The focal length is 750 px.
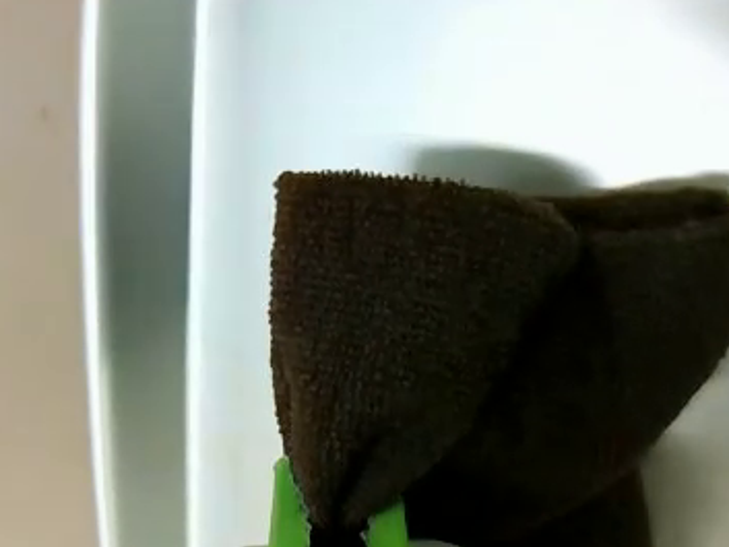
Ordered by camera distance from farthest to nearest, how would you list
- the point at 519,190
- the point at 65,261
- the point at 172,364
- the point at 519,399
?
the point at 65,261 → the point at 172,364 → the point at 519,190 → the point at 519,399

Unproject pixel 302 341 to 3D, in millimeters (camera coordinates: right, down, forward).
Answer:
(-10, 11, 122)

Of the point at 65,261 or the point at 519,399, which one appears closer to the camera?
the point at 519,399

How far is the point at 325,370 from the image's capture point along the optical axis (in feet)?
0.392

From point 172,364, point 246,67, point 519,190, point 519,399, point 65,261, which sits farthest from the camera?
point 65,261

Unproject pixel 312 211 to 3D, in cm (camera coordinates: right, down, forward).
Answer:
(-0.8, -1.0, 12.3)

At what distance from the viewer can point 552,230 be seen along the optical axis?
0.119 meters

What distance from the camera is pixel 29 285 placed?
242 mm

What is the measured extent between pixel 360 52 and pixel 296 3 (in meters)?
0.021

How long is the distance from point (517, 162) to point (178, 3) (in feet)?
0.304

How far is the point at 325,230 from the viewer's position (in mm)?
122

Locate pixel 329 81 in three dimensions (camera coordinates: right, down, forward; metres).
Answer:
(-0.008, -0.045, 0.173)

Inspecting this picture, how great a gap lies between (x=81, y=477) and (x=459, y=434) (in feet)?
0.604

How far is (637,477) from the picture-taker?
159mm

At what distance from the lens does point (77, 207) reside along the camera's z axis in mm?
223

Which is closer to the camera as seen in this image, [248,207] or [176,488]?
[248,207]

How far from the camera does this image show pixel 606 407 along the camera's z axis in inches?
5.16

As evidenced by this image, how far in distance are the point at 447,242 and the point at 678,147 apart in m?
0.060

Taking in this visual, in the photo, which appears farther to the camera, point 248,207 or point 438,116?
point 248,207

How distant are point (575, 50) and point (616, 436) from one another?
77 millimetres

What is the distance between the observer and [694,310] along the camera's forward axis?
127mm

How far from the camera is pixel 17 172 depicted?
9.17 inches

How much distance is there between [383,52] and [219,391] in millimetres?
104
